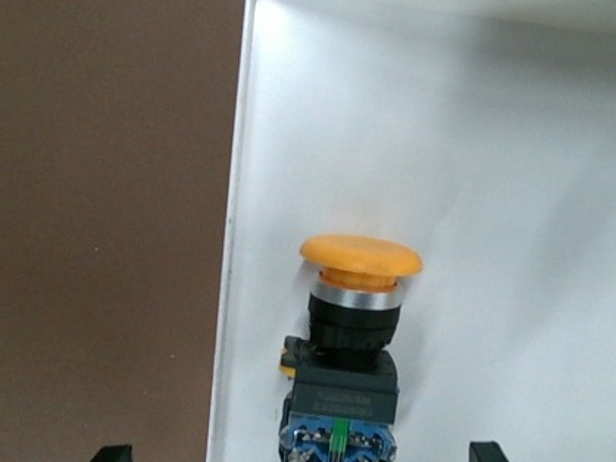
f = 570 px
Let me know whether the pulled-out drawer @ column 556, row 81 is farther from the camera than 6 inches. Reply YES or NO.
YES
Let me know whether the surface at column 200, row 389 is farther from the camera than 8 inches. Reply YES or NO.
YES
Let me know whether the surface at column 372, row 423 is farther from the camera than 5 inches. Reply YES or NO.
YES
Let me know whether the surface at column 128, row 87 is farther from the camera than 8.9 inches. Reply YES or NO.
YES
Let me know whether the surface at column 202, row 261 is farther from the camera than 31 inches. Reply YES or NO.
NO
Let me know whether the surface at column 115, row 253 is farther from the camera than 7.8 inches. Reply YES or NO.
YES
